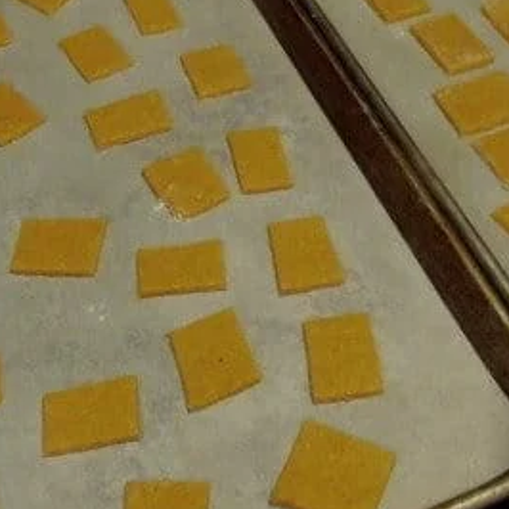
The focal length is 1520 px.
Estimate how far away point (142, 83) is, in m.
0.867
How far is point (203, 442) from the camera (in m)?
0.733
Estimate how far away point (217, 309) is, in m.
0.779
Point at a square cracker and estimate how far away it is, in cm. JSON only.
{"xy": [333, 477], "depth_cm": 71.8}
